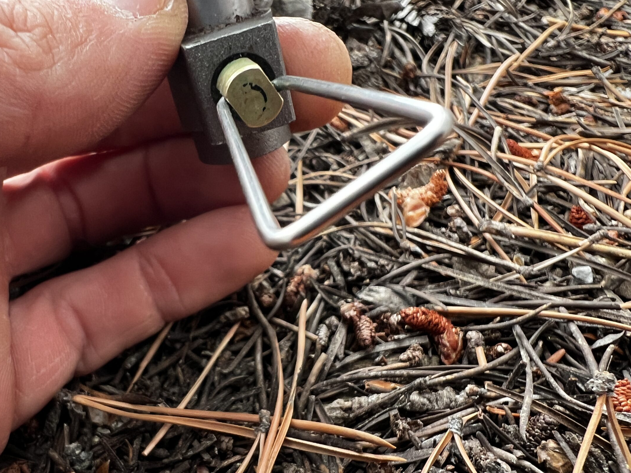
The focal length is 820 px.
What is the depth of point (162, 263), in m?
0.217
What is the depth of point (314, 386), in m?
0.187
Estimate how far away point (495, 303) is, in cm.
19.0
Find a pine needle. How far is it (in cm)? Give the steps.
Location: (242, 433)
Edges: (73, 399), (402, 462)
Span in pixels = sqrt((402 - 73)^2 + (462 - 399)^2) = 335 px
Actual span: about 7.5 cm
Distance from the camera = focal length * actual span / span in pixels = 820 * 7.5 / 335 = 18.4 cm
